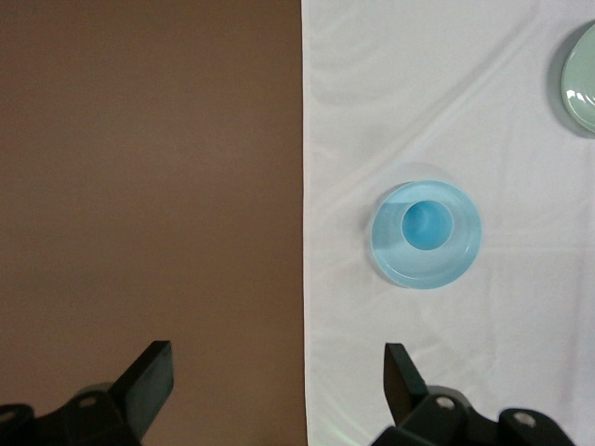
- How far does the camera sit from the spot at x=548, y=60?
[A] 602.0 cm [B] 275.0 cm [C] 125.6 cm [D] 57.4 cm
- [D]
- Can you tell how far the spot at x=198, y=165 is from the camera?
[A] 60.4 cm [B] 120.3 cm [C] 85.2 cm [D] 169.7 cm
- [A]
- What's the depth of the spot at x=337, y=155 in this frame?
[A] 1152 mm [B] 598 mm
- [B]
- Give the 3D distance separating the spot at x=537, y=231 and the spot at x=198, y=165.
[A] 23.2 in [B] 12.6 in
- [A]
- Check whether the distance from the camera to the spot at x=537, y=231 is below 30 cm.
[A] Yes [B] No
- [B]
